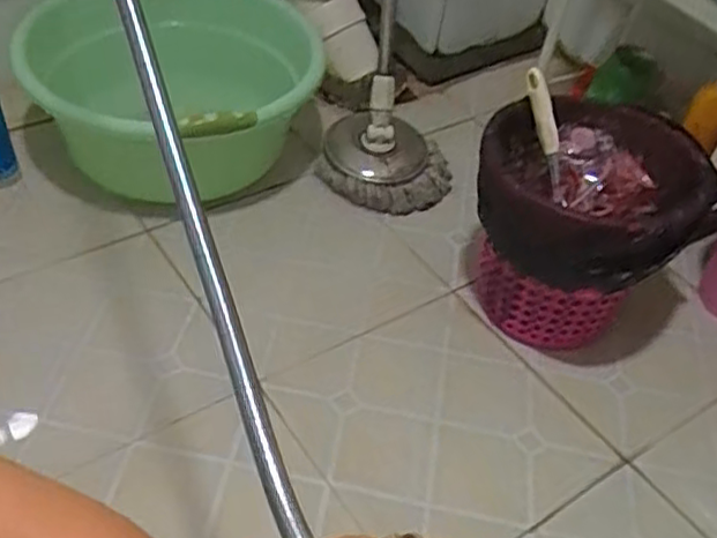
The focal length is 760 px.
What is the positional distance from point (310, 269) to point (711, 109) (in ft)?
2.05

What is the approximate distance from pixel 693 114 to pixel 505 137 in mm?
379

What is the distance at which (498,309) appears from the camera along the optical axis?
93.4cm

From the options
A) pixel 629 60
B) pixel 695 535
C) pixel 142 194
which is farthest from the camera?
pixel 629 60

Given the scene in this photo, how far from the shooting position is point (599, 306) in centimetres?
86.3

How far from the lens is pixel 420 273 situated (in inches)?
39.71

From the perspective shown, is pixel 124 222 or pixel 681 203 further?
pixel 124 222

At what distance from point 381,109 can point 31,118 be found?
1.659 ft

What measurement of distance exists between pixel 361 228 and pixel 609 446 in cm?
42.5

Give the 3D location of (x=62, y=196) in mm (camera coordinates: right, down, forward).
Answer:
(-406, -99, 1033)

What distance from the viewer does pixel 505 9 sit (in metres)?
1.45

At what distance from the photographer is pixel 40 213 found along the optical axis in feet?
3.35

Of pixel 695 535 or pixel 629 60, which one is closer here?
pixel 695 535

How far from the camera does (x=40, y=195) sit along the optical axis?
3.390ft

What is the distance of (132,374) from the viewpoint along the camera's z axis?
0.89 m

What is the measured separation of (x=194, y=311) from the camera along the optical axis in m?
0.89

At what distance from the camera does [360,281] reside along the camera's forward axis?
0.99 metres

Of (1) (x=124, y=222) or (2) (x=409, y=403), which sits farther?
(1) (x=124, y=222)

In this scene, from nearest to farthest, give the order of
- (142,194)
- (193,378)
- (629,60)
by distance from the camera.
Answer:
(193,378), (142,194), (629,60)

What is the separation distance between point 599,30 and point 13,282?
1.10 meters

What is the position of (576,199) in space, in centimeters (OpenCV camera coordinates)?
(25.0, -8.0, 88.5)

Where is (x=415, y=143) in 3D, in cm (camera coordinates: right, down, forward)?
(8.4, -18.7, 114.3)

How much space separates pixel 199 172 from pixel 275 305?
20.2 centimetres
